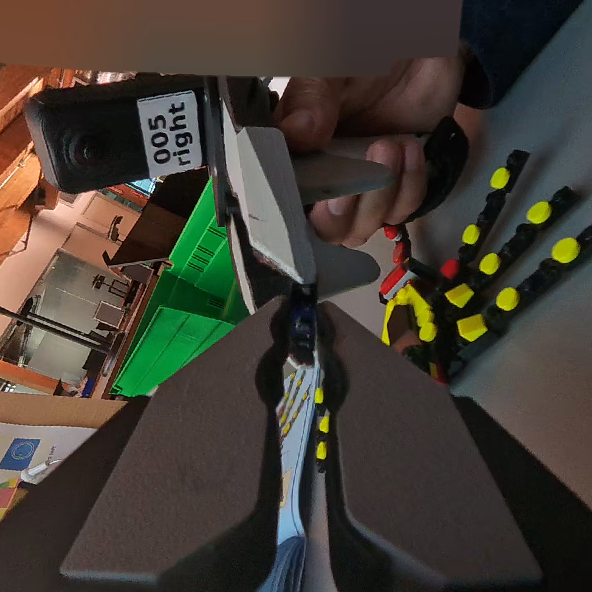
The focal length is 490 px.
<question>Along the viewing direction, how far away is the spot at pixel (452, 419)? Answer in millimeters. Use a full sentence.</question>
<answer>The distance between the lens and the spot at pixel (452, 419) is 87 millimeters.</answer>
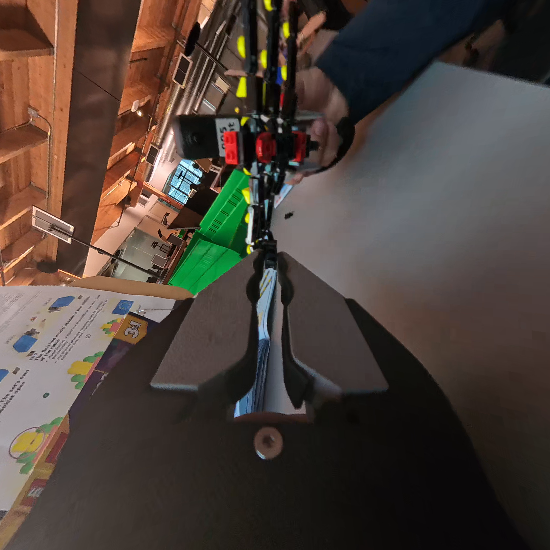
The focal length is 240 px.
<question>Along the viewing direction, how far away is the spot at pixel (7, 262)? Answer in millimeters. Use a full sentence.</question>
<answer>The distance between the lens and the spot at pixel (7, 262) is 4377 millimeters.</answer>
